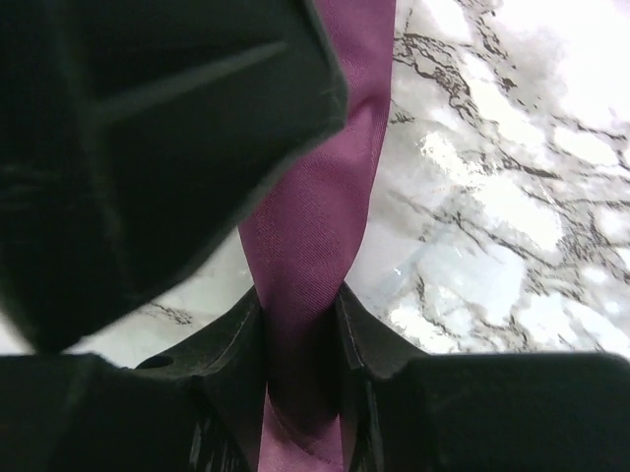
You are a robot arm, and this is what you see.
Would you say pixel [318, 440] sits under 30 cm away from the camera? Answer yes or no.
yes

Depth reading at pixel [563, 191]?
13.5 cm

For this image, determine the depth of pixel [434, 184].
13.9 cm

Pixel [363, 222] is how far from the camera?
13.2 cm

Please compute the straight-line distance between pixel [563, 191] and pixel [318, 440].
12.6 cm

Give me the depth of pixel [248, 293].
12.6 cm

